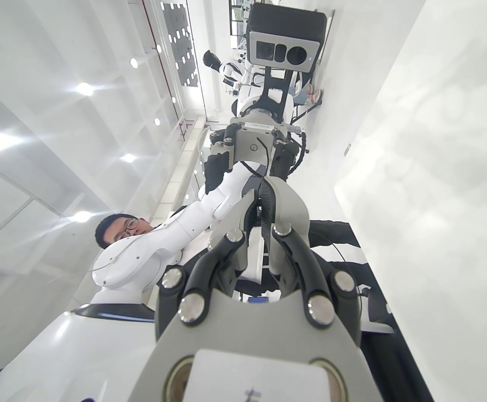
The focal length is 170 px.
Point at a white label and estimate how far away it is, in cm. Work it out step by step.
Position in the image: (218, 377)
Endpoints: (190, 375), (326, 375)
Span in the image = 326 - 190 = 136 px
True span: about 3.6 cm
Distance = focal length * true span / span in the image = 170 * 3.6 / 136 = 4.5 cm
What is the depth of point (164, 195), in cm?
530.7
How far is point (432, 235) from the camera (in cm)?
24.2
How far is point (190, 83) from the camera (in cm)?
584.7
